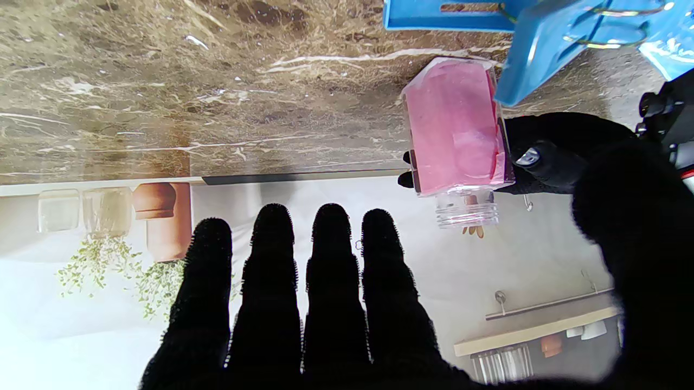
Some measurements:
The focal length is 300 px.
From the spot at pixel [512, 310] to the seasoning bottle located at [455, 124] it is 0.756 m.
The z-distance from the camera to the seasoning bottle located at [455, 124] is 0.228 m.
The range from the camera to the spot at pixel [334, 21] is 0.182 m.
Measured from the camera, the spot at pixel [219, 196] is 0.645 m away.
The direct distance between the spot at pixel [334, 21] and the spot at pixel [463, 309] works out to 0.761 m.
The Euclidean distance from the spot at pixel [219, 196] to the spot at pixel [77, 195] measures 0.257 m.
